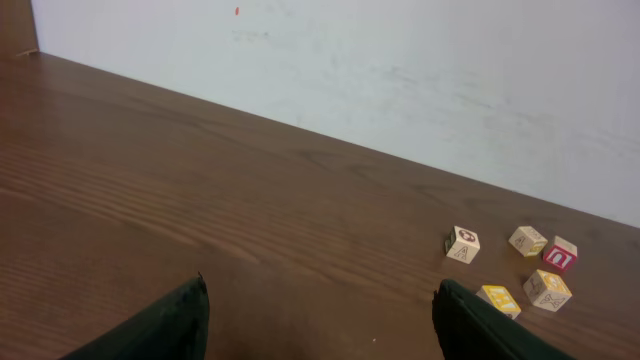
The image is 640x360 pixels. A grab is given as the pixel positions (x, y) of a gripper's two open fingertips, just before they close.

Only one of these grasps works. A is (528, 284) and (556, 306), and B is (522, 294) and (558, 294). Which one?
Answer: B

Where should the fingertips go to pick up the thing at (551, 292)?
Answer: [[518, 275], [568, 315]]

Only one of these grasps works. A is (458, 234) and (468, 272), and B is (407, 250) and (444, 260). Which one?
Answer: A

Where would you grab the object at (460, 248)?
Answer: [[438, 242], [477, 257]]

